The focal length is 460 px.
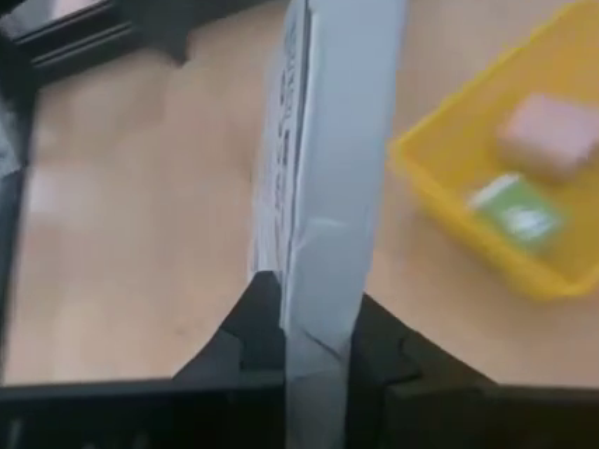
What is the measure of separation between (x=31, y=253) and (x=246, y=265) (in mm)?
183

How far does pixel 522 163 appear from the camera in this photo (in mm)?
272

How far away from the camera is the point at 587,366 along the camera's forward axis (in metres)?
0.23

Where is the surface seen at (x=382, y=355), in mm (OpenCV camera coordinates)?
(13, 20, 71)

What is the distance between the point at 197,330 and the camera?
11.03 inches

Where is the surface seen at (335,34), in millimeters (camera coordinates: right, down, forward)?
(5, -28, 69)

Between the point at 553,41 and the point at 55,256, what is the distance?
1.186 feet

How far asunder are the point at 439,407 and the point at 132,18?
0.629ft

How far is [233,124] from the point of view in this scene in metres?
0.36

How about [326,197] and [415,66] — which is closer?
[326,197]

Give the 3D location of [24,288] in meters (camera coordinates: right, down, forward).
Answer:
(-0.209, 0.048, 0.327)

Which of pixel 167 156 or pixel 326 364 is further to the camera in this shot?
pixel 167 156

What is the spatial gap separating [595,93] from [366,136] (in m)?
0.28

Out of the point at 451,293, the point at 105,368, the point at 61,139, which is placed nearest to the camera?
the point at 451,293

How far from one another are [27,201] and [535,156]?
379 millimetres

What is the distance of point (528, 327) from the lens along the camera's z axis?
24.2 cm

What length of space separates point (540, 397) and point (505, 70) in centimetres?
26.5

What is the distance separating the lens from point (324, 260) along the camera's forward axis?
0.07 meters

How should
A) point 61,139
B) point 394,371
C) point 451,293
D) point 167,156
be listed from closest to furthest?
point 394,371 → point 451,293 → point 167,156 → point 61,139

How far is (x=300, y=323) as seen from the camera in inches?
2.98

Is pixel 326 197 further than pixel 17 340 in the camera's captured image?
No

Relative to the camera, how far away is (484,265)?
0.26 metres

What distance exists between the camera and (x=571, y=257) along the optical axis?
0.831 ft
